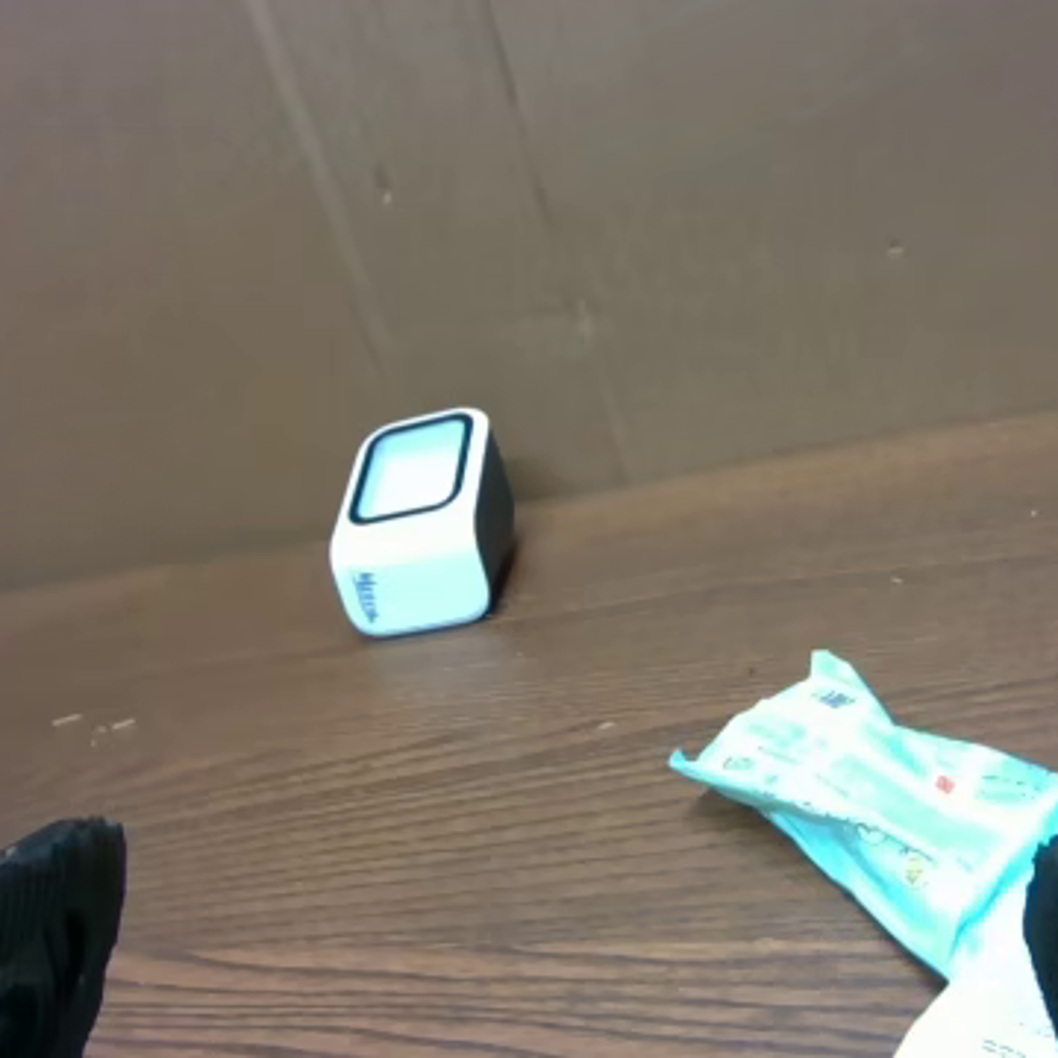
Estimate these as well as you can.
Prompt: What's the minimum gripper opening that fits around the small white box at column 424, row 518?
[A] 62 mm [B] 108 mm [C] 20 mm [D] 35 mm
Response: [B]

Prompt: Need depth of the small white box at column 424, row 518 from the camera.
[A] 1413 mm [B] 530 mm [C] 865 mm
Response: [B]

